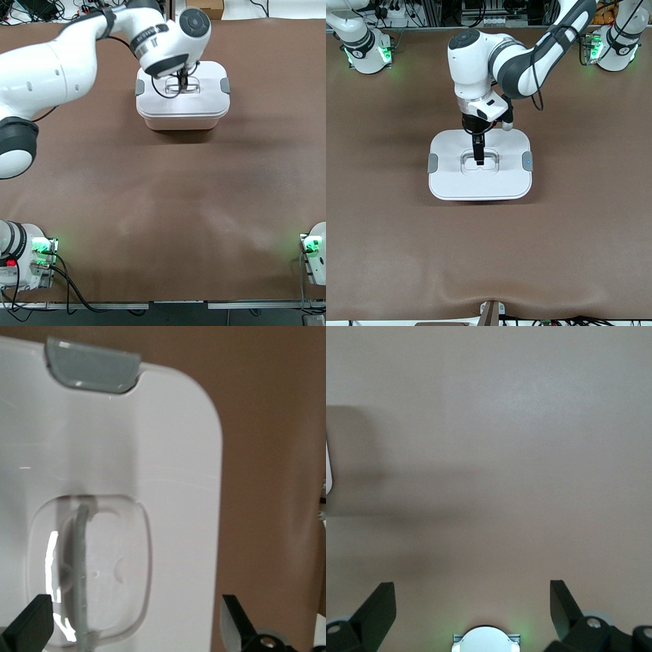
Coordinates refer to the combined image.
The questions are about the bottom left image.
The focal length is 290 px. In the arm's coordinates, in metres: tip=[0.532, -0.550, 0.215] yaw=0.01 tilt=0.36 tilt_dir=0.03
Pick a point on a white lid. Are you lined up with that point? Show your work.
White lid: pixel (161, 437)
Where the gripper would land: (107, 569)
Error right in the picture ~ 0.048 m
Error up in the picture ~ 0.114 m
Picture right, in the arm's axes = (cos(yaw), sin(yaw)) = (cos(0.01), sin(0.01)) = (1.000, 0.010)
Picture up, in the arm's axes = (-sin(yaw), cos(yaw)) = (-0.010, 1.000)
Move = error right * picture right + error up * picture up = 0.048 * (1.000, 0.010) + 0.114 * (-0.010, 1.000) = (0.047, 0.114) m
Goal = tip + move = (0.532, -0.550) + (0.047, 0.114) = (0.579, -0.436) m
Distance to move = sqrt(0.047**2 + 0.114**2) = 0.123 m
Lined up (within 0.02 m)? 0.123 >= 0.02, so no
